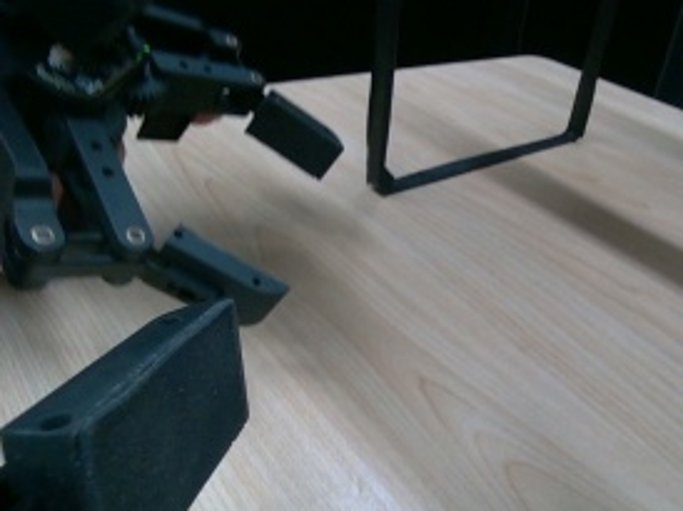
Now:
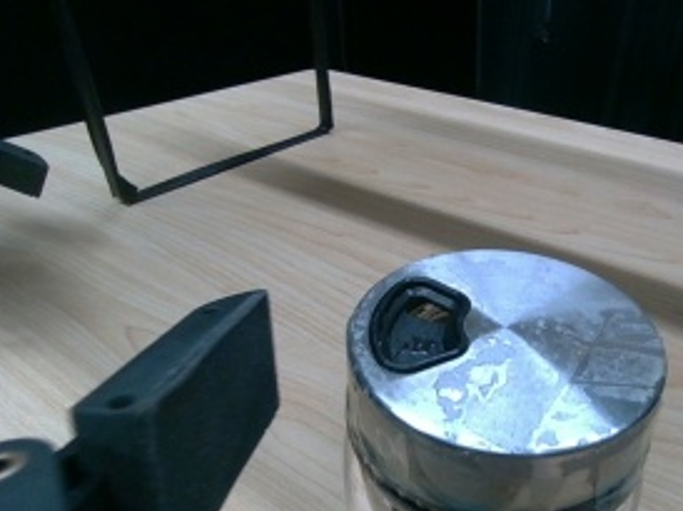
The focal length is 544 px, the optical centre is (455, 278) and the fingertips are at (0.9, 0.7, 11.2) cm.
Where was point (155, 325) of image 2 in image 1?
[451, 381]
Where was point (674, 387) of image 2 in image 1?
out of view
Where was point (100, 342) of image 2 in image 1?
[394, 394]
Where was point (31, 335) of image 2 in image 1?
[311, 360]
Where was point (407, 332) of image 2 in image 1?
out of view
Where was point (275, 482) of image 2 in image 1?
out of view
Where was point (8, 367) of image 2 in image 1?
[298, 407]
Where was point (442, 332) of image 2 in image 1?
out of view
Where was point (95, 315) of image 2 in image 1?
[379, 349]
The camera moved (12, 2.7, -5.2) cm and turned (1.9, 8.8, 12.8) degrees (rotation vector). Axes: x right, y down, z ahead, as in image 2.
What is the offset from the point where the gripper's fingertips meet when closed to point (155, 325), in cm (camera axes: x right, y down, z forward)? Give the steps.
Same point in image 1: (451, 381)
Lens distortion: small
Without the rotation = (451, 381) rotated by (-1.9, -8.8, -12.8) degrees = (393, 408)
Parallax in x = 393 - 155 = 238 px
Pixels from centre = 393 - 455 = -62 px
Depth = (focal length × move right - pixels from centre × move ahead) / parallax = (544 × 12 - (-62) × (-5.2)) / 238 = (6528 - 322.4) / 238 = 6205.6 / 238 = 26.1 cm
Right of the camera = (x - centre x) × depth / focal length = (155 - 455) × 26.1 / 544 = -14.4 cm
Down from the camera = (y - centre y) × depth / focal length = (325 - 278) × 26.1 / 544 = 2.3 cm
From the fingertips = (right, down, depth) - fingertips = (-14.4, 2.3, 26.1) - (0.9, 0.7, 11.2) = (-15.3, 1.6, 14.9) cm
If I closed now, would that point be between the fingertips? no
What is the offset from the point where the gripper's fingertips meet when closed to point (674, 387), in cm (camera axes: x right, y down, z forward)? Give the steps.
Same point in image 1: out of view, so can't triangulate
Depth by eye ≈ 23.5 cm
Right of the camera = (x - centre x) × depth / focal length = (674 - 455) × 23.5 / 544 = 9.5 cm
Down from the camera = (y - centre y) × depth / focal length = (387 - 278) × 23.5 / 544 = 4.7 cm
From the fingertips = (right, down, depth) - fingertips = (9.5, 4.7, 23.5) - (0.9, 0.7, 11.2) = (8.6, 4.0, 12.3) cm
If I closed now, would that point be between the fingertips? no
